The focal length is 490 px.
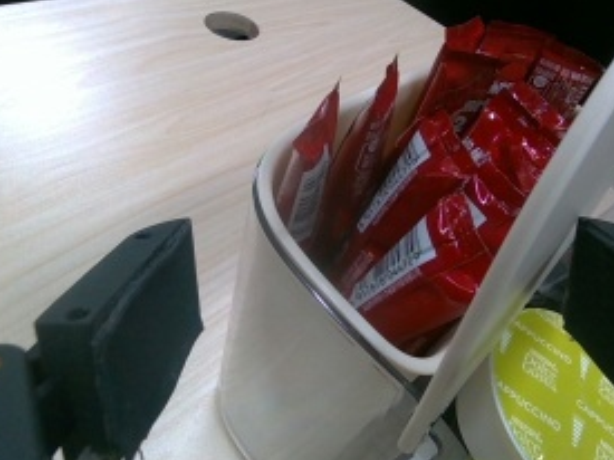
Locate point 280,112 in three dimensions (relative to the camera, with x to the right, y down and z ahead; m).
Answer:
(-0.020, -0.090, 0.371)

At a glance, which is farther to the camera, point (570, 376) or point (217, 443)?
point (217, 443)

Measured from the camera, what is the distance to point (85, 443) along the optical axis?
2.71 inches

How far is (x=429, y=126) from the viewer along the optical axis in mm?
132

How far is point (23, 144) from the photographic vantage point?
0.291 m

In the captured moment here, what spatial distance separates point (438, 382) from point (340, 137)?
0.080 m

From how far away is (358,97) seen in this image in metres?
0.152

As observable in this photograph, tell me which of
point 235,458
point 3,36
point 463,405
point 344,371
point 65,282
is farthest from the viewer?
point 3,36

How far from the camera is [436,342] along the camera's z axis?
12.2cm

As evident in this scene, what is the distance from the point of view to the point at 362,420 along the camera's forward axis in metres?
0.120

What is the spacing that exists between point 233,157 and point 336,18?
255 mm

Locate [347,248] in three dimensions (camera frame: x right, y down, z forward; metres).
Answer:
(0.013, 0.006, 0.153)

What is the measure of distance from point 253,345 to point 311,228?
42 mm

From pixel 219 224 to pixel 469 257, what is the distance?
20.0cm

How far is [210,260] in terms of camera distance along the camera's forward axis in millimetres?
270

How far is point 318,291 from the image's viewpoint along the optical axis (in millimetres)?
108

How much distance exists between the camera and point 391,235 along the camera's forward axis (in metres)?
0.138

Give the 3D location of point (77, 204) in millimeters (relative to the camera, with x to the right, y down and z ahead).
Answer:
(-126, -14, 273)

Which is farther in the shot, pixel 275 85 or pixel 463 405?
pixel 275 85

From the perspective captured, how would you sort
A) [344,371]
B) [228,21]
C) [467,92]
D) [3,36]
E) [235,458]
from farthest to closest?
[228,21], [3,36], [235,458], [467,92], [344,371]

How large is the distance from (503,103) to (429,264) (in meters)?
0.080

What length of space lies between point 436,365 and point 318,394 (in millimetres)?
42

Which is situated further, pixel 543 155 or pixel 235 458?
pixel 235 458
